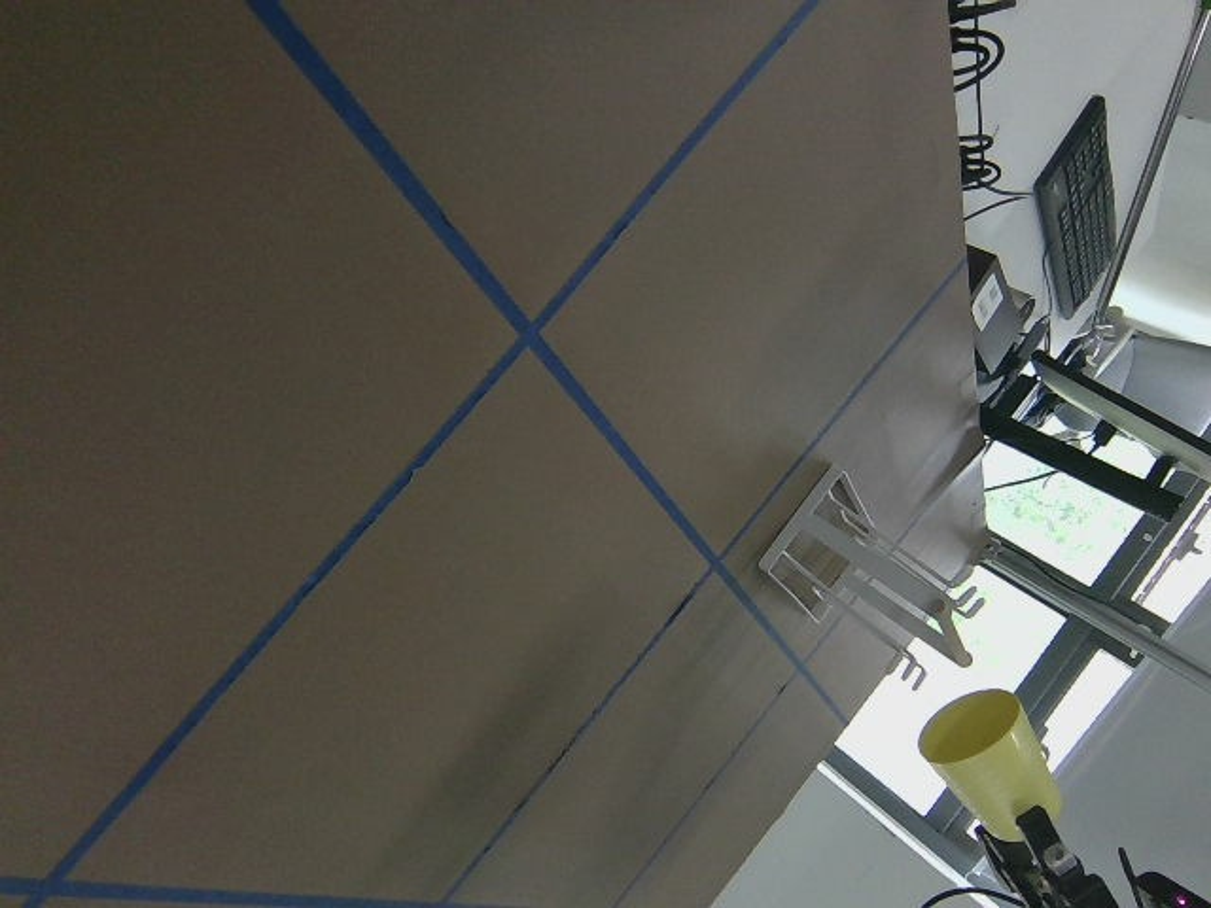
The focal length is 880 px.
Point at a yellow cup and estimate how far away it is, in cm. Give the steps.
Pixel: (981, 746)
Endpoints: (952, 792), (1037, 740)
Size in the image = √((1037 − 952)² + (792 − 740)²) = 100 px
True size ≈ 7.5 cm
Distance = focal length × true size ÷ size in the image = 880 × 7.5 ÷ 100 = 66.0 cm
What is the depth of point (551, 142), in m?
0.456
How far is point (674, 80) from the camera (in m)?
0.493
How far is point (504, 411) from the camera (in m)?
0.529
